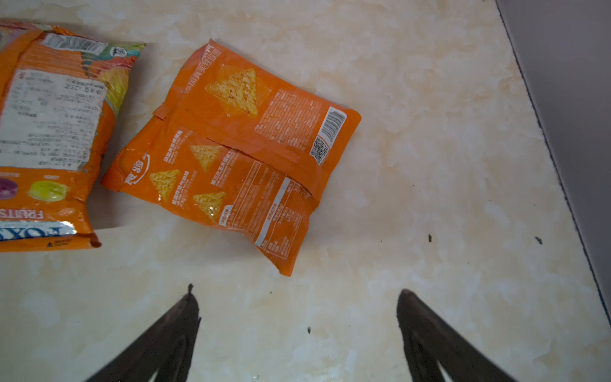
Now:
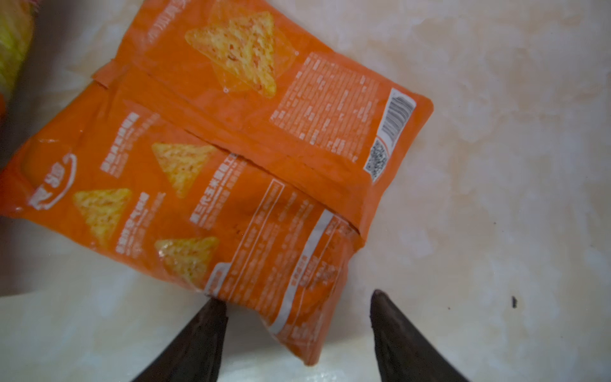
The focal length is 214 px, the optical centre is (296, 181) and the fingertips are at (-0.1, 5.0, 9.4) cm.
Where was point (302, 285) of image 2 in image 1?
[274, 220]
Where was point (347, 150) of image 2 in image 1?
[299, 144]
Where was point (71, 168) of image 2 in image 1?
[147, 161]
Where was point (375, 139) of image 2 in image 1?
[317, 137]
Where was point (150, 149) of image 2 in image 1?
[189, 148]
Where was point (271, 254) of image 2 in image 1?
[255, 201]
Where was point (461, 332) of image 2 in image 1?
[390, 258]
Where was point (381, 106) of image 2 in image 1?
[322, 118]
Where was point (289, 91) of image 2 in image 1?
[265, 113]
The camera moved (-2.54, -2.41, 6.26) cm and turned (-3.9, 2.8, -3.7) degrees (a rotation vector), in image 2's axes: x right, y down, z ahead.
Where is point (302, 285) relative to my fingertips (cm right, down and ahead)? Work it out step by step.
Same point in image 1: (274, 220)
Lens distortion: small
Without the rotation = (274, 220) rotated by (3.9, -2.8, 3.7) degrees = (262, 203)
Shift in y = 203 − 285 = -82 px
Pixels from centre = 203 − 181 = 22 px
Depth = (focal length × move down − pixels from centre × move ahead) ÷ shift = (214 × (-2.41) − 22 × 6.26) ÷ (-82) = (-515.74 − 137.72) ÷ (-82) = -653.46 ÷ (-82) = 8.0 cm
Right of the camera ≈ 0.2 cm
Down from the camera ≈ 3.7 cm
From the fingertips = (right, down, depth) − fingertips = (0.2, 3.7, 8.0) − (-0.1, 5.0, 9.4) = (0.3, -1.3, -1.4) cm
Would the fingertips close on that exact spot? no
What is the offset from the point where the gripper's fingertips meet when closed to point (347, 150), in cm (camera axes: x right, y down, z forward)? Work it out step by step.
Same point in image 1: (299, 144)
Lens distortion: small
Without the rotation = (299, 144) rotated by (3.9, -2.8, 3.7) degrees = (291, 129)
Shift in x = 291 − 347 = -56 px
Pixels from centre = 291 − 296 = -5 px
Depth = (focal length × move right − pixels from centre × move ahead) ÷ shift = (214 × (-2.54) − (-5) × 6.26) ÷ (-56) = (-543.56 − (-31.3)) ÷ (-56) = -512.26 ÷ (-56) = 9.1 cm
Right of the camera = (x − centre x) × depth ÷ focal length = (347 − 296) × 9.1 ÷ 214 = 2.2 cm
Down from the camera = (y − centre y) × depth ÷ focal length = (150 − 181) × 9.1 ÷ 214 = -1.3 cm
From the fingertips = (right, down, depth) − fingertips = (2.2, -1.3, 9.1) − (-0.1, 5.0, 9.4) = (2.3, -6.3, -0.3) cm
Would the fingertips close on that exact spot? no
